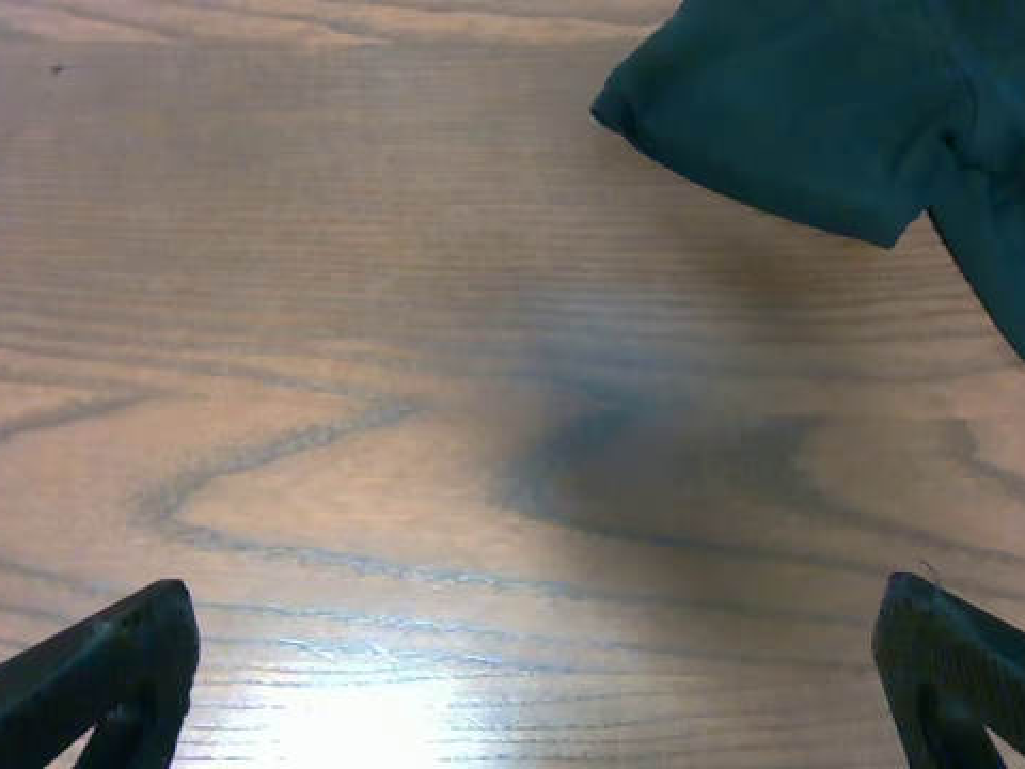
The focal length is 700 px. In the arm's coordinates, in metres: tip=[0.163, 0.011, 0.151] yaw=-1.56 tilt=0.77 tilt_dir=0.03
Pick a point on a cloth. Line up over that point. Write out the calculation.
Cloth: at (1008, 114)
Going straight down, the gripper lands at: (538, 630)
Offset right in the image ≈ 0.198 m
Offset up in the image ≈ 0.205 m
Image right, in the arm's axes = (cos(yaw), sin(yaw)) = (cos(-1.56), sin(-1.56)) = (0.011, -1.000)
Image up, in the arm's axes = (-sin(yaw), cos(yaw)) = (1.000, 0.011)
Move = offset right × image right + offset up × image up = 0.198 × (0.011, -1.000) + 0.205 × (1.000, 0.011) = (0.207, -0.196) m
Goal = tip + move = (0.163, 0.011) + (0.207, -0.196) = (0.370, -0.185) m
Length of the move = √(0.207² + (-0.196)²) = 0.285 m
Lined up before the move (within 0.02 m)? 0.285 ≥ 0.02, so no
